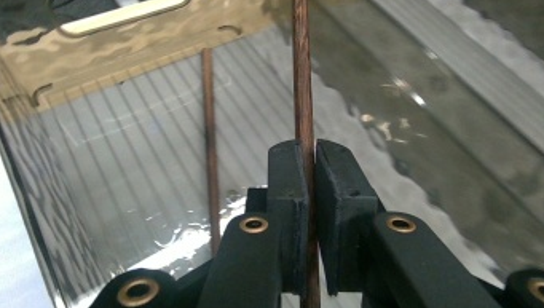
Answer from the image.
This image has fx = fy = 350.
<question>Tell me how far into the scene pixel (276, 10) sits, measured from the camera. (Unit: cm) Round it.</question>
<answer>27 centimetres</answer>
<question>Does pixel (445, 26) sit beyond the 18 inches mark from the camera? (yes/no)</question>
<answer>No</answer>
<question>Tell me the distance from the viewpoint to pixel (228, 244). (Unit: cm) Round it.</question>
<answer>7 centimetres</answer>
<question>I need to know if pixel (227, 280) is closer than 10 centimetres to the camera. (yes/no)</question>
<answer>Yes</answer>
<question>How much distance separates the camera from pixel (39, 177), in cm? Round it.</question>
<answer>14 centimetres</answer>
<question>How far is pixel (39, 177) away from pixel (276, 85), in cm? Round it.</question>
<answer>15 centimetres</answer>
